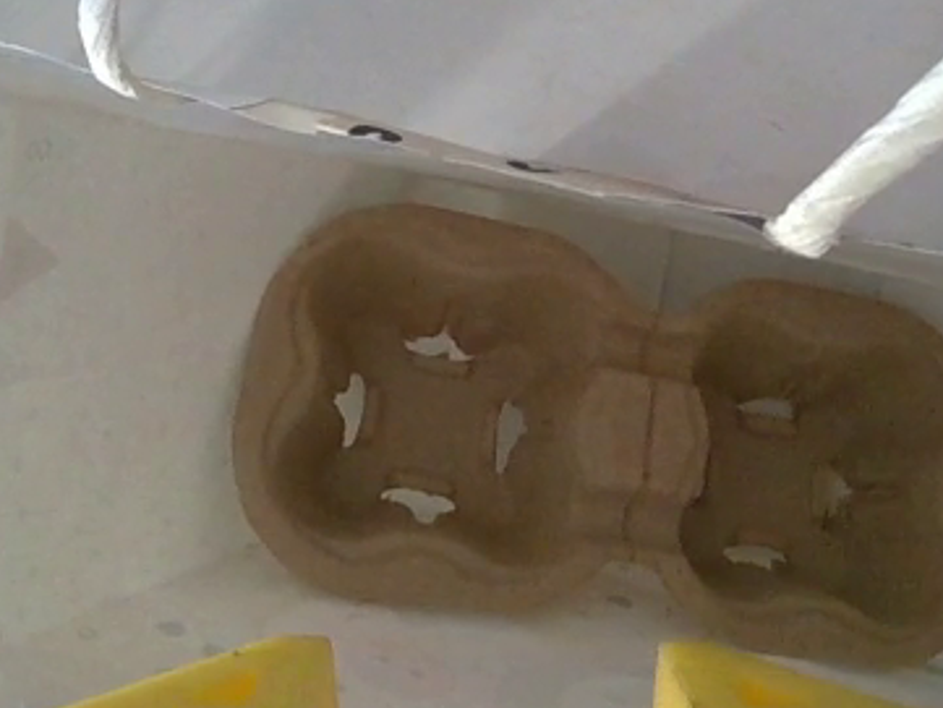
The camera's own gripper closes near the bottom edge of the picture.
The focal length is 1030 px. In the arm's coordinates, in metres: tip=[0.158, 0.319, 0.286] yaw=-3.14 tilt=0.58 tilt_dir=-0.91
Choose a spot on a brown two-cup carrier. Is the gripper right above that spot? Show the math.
Brown two-cup carrier: pixel (617, 437)
Spot straight below the gripper: (788, 412)
Offset right in the image ≈ -0.039 m
Offset up in the image ≈ -0.002 m
Image right, in the arm's axes = (cos(yaw), sin(yaw)) = (cos(-3.14), sin(-3.14)) = (-1.000, -0.002)
Image up, in the arm's axes = (-sin(yaw), cos(yaw)) = (0.002, -1.000)
Move = offset right × image right + offset up × image up = -0.039 × (-1.000, -0.002) + (-0.002) × (0.002, -1.000) = (0.039, 0.002) m
Target = tip + move = (0.158, 0.319) + (0.039, 0.002) = (0.197, 0.321) m
Length of the move = √(0.039² + 0.002²) = 0.039 m
Lined up (within 0.02 m)? 0.039 ≥ 0.02, so no
